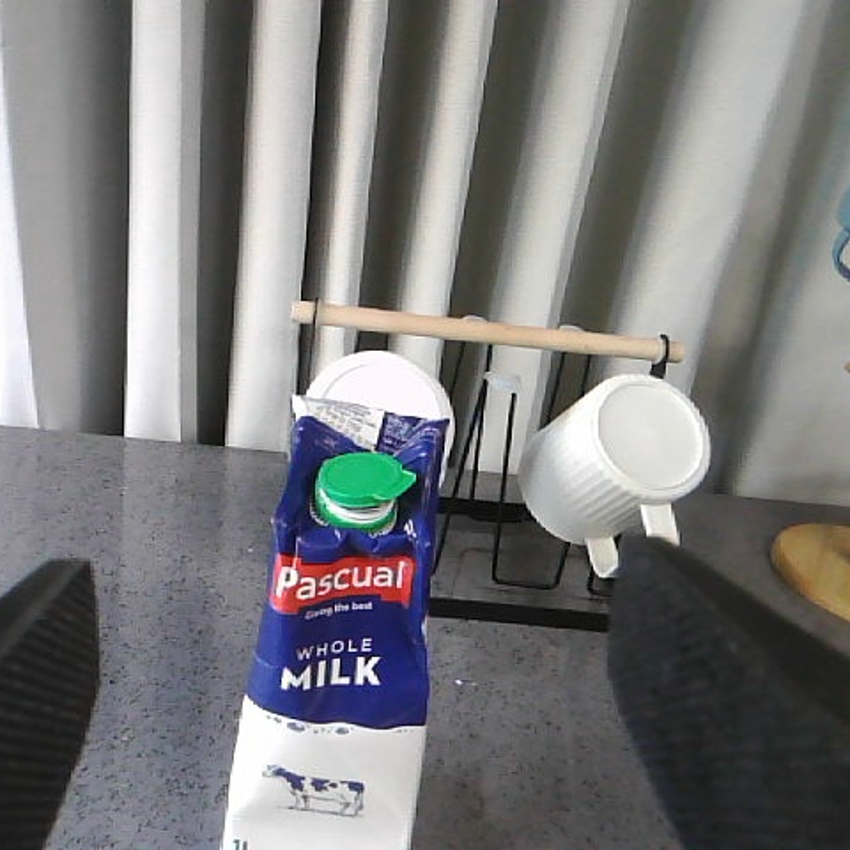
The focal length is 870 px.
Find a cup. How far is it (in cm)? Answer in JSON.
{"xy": [624, 452], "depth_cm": 47.5}
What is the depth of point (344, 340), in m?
0.67
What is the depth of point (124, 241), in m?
0.69
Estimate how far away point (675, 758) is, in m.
0.09
